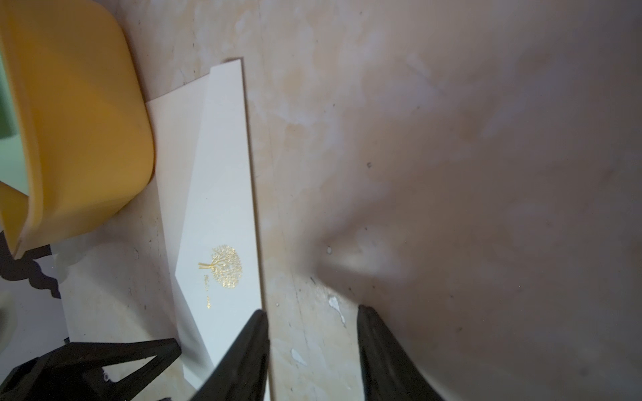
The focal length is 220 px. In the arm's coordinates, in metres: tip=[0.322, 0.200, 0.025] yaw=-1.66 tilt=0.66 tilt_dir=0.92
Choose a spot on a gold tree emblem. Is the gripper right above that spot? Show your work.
Gold tree emblem: at (226, 268)
Spot straight below the gripper: (331, 303)
Offset right in the image ≈ -0.078 m
Offset up in the image ≈ -0.003 m
Image right, in the arm's axes = (cos(yaw), sin(yaw)) = (cos(-1.66), sin(-1.66)) = (-0.089, -0.996)
Image up, in the arm's axes = (-sin(yaw), cos(yaw)) = (0.996, -0.089)
Move = offset right × image right + offset up × image up = -0.078 × (-0.089, -0.996) + (-0.003) × (0.996, -0.089) = (0.004, 0.078) m
Target = tip + move = (0.322, 0.200) + (0.004, 0.078) = (0.326, 0.278) m
Distance to move = √(0.004² + 0.078²) = 0.078 m
Lined up (within 0.02 m)? 0.078 ≥ 0.02, so no
